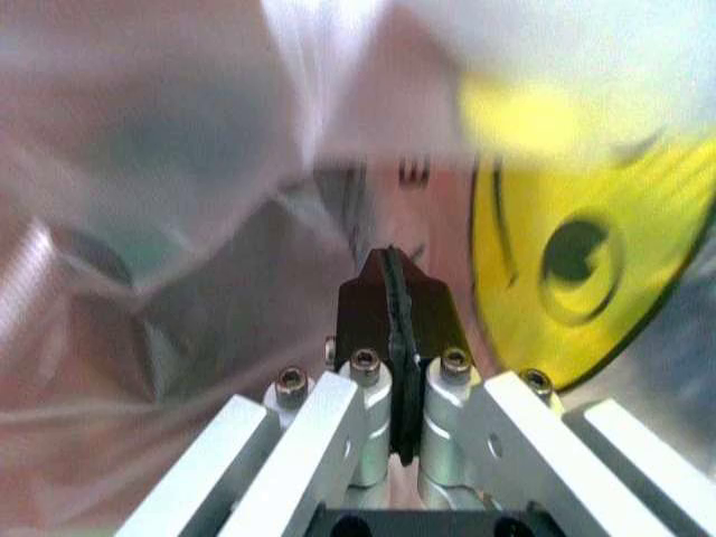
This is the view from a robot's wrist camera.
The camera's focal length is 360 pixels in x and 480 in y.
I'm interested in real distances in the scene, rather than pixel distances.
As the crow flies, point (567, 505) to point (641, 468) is 17 millimetres.
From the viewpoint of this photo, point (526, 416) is 68 millimetres away.
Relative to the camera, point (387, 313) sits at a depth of 110 millimetres.
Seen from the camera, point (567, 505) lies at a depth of 58 millimetres.
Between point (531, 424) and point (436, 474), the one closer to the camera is point (531, 424).
